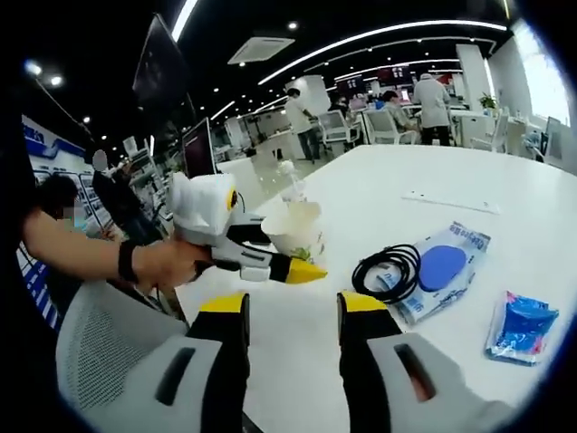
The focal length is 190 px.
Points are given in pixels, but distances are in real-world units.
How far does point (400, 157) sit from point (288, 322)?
30.71 inches

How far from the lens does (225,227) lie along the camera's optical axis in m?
0.195

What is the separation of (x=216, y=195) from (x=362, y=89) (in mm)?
3577

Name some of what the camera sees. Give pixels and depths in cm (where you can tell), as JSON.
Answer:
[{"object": "white table", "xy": [470, 180]}, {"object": "black cable coil", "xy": [387, 267]}, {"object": "bottle", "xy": [290, 180], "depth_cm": 40.0}, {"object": "blue disc", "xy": [446, 266], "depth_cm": 21.8}, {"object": "thin white strip", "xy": [447, 200], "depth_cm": 36.0}, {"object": "blue packet", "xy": [520, 325]}]

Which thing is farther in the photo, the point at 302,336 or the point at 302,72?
the point at 302,72

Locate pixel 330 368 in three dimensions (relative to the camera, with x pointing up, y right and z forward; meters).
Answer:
(-0.188, 0.050, 0.178)

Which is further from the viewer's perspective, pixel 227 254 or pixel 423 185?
pixel 423 185

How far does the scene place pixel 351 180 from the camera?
0.645 metres

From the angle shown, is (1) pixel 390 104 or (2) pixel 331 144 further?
(2) pixel 331 144

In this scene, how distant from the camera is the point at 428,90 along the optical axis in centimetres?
142.5

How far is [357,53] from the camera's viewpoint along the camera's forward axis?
368.7 centimetres

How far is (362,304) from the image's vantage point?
102 millimetres

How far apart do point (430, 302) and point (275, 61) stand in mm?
5150

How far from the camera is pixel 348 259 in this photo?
337mm

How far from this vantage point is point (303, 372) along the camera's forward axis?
182mm

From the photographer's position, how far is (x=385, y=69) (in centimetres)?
199.7

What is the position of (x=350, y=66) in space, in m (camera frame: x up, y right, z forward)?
(4.396, 1.787, 4.143)

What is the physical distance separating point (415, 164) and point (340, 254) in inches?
20.72
